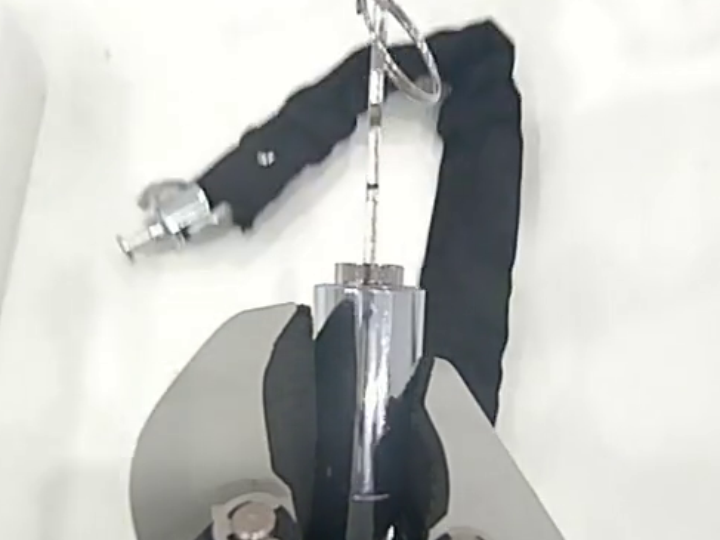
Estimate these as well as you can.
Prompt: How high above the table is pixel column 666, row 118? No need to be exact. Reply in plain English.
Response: Its height is 0cm.

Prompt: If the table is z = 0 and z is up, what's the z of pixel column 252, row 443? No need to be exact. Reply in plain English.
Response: Its height is 15cm.

